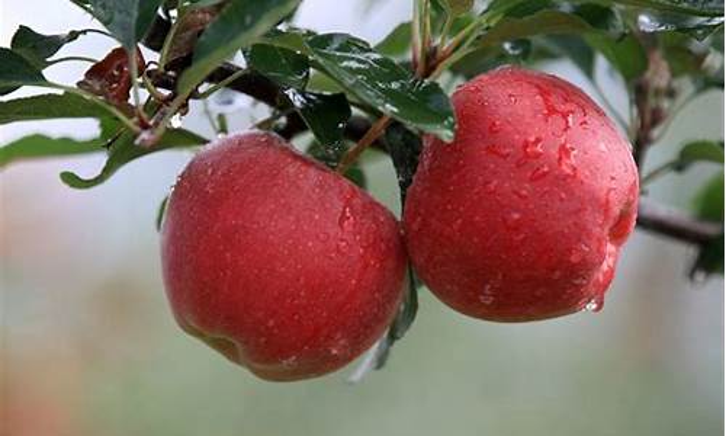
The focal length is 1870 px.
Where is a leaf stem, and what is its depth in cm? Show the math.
Pixel: (99, 103)
Edges: (51, 82), (140, 130)
Size in the image = √((140 − 51)² + (130 − 82)²) = 101 px
Real size ≈ 3.1 cm
Distance = focal length × real size ÷ size in the image = 1870 × 3.1 ÷ 101 = 57.4 cm
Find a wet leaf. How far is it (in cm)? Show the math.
Pixel: (129, 154)
Edges: (63, 180), (192, 132)
Size in the image = √((192 − 63)² + (180 − 132)²) = 138 px
Real size ≈ 4.8 cm
Distance = focal length × real size ÷ size in the image = 1870 × 4.8 ÷ 138 = 65.0 cm
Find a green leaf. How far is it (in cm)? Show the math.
Pixel: (384, 83)
Edges: (310, 38), (453, 127)
Size in the image = √((453 − 310)² + (127 − 38)²) = 168 px
Real size ≈ 5.1 cm
Distance = focal length × real size ÷ size in the image = 1870 × 5.1 ÷ 168 = 56.8 cm
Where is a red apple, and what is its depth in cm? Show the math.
Pixel: (523, 201)
Edges: (491, 317), (555, 79)
Size in the image = √((555 − 491)² + (317 − 79)²) = 246 px
Real size ≈ 7.6 cm
Distance = focal length × real size ÷ size in the image = 1870 × 7.6 ÷ 246 = 57.8 cm
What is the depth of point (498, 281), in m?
0.577
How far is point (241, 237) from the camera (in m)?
0.582
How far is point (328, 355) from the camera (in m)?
0.599
